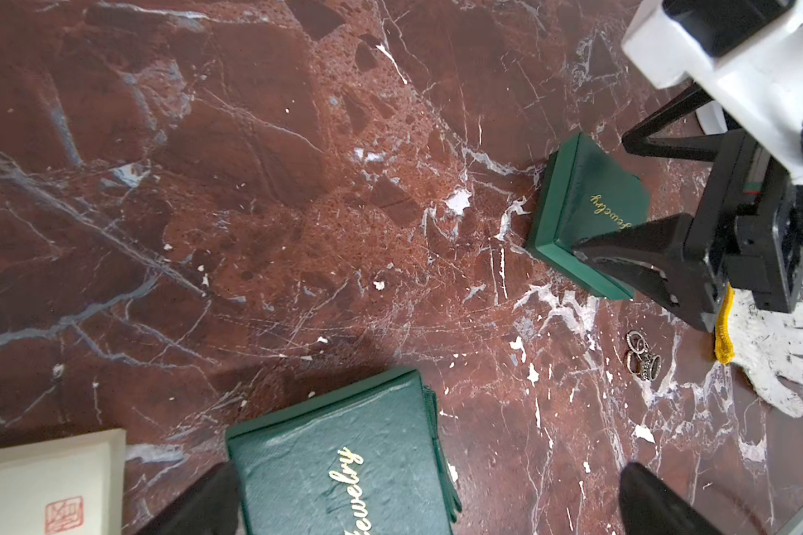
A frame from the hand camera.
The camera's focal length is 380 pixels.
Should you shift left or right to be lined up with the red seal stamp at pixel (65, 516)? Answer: Left.
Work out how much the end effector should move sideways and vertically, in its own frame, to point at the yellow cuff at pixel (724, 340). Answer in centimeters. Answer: Right 30 centimeters and down 14 centimeters.
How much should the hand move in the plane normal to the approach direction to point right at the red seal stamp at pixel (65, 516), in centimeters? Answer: Left 11 centimeters and down 3 centimeters.
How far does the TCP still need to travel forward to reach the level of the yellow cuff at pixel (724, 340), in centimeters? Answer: 25 centimeters.
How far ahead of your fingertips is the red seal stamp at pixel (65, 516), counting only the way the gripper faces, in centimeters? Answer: 1 centimeter.
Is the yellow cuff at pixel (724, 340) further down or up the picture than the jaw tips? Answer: Up.
